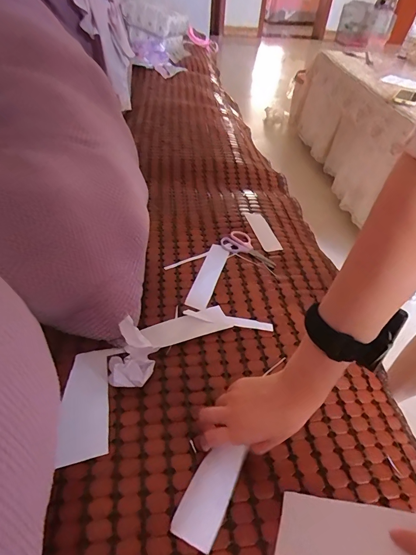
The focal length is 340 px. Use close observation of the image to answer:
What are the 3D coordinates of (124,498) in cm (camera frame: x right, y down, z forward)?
(-8.6, 22.9, 34.6)

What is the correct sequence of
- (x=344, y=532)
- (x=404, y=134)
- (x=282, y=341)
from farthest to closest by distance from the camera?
1. (x=404, y=134)
2. (x=282, y=341)
3. (x=344, y=532)

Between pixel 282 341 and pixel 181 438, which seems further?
pixel 282 341

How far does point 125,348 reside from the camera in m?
0.478

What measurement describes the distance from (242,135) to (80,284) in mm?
838

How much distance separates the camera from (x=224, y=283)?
1.899 ft

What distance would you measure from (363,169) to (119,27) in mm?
1001

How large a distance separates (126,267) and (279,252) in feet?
0.987

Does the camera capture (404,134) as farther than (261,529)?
Yes

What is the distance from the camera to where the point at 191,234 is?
2.204ft

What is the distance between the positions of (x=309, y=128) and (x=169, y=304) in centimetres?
157.8

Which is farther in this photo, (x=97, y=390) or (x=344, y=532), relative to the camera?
(x=97, y=390)

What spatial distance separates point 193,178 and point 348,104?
102.8 centimetres

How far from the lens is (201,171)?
859 mm

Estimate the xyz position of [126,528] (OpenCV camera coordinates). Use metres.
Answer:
(-0.079, 0.245, 0.328)

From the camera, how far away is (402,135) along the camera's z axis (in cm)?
114.5

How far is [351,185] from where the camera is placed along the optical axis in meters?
1.356

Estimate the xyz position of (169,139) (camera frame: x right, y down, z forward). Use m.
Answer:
(-0.111, -0.396, 0.962)

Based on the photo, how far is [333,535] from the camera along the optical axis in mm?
320

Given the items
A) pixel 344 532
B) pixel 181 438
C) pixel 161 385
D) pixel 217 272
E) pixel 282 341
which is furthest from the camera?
pixel 217 272

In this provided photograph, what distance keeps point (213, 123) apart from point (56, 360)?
2.951 feet

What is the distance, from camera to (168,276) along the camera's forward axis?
58.3 centimetres

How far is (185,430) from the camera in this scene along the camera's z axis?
0.407 metres
